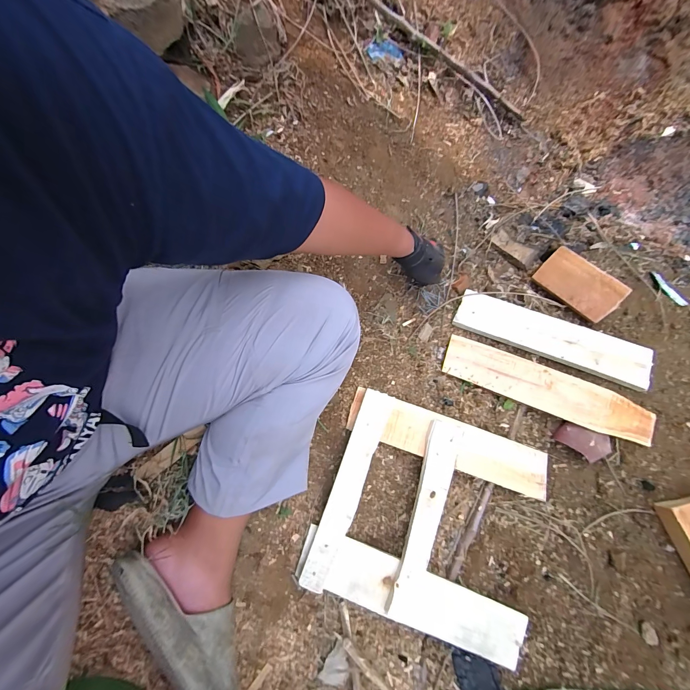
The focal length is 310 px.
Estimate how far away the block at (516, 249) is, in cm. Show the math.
Edges: (491, 237), (534, 263)
Physical size ≈ 12.8 cm
Size in pixels = √((534 - 491)² + (263 - 237)²) = 50 px
Depth = focal length · physical size / size in pixels = 310 · 12.8 / 50 = 79.4 cm
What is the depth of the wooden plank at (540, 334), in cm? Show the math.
Edges: (457, 308), (651, 372)
Physical size ≈ 44.0 cm
Size in pixels = √((651 - 457)² + (372 - 308)²) = 204 px
Depth = focal length · physical size / size in pixels = 310 · 44.0 / 204 = 66.9 cm
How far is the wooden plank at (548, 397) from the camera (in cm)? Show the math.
Edges: (446, 353), (654, 429)
Physical size ≈ 45.0 cm
Size in pixels = √((654 - 446)² + (429 - 353)²) = 221 px
Depth = focal length · physical size / size in pixels = 310 · 45.0 / 221 = 63.1 cm
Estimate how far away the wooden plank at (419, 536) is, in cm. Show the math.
Edges: (449, 425), (402, 623)
Physical size ≈ 36.4 cm
Size in pixels = √((449 - 402)² + (623 - 425)²) = 204 px
Depth = focal length · physical size / size in pixels = 310 · 36.4 / 204 = 55.3 cm
